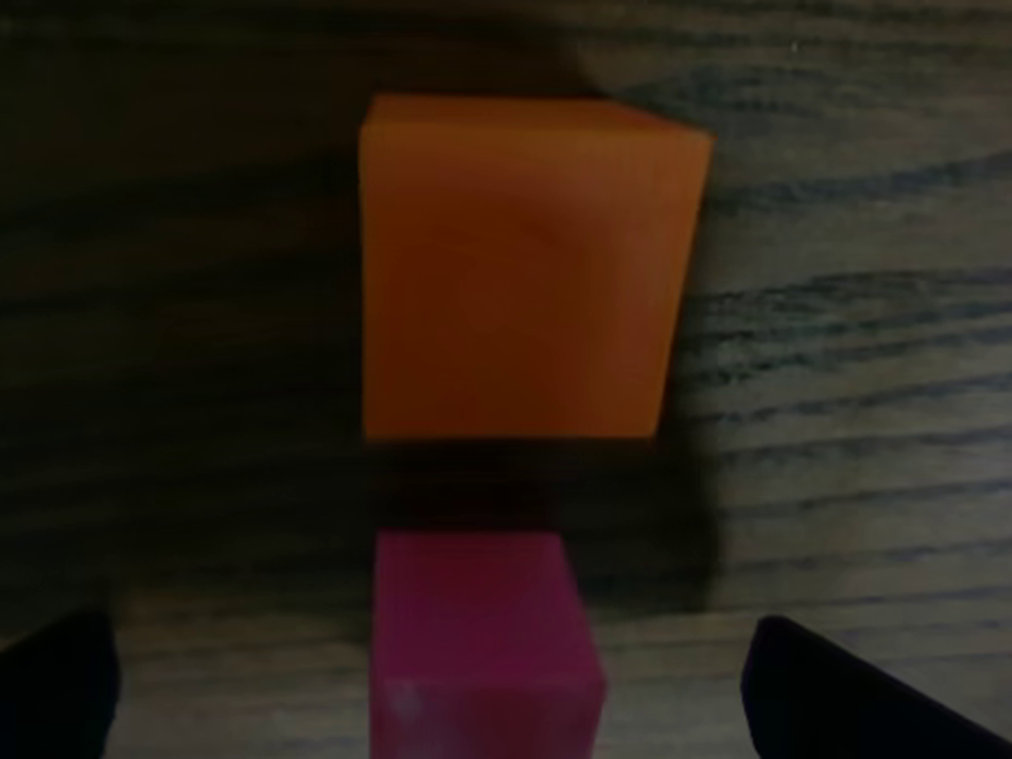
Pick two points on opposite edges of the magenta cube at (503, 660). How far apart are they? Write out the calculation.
True size: about 2.5 cm
Opposite edges: (372, 660), (600, 660)
Size in the image = 600 - 372 = 228 px
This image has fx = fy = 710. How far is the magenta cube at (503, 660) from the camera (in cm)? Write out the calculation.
Depth = focal length * true size / size in the image = 710 * 2.5 / 228 = 7.8 cm
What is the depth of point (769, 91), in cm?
7.5
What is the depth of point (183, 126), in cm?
7.5
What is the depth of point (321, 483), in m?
0.095
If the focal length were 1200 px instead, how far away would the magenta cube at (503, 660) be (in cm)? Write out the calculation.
Depth = focal length * true size / size in the image = 1200 * 2.5 / 228 = 13.2 cm
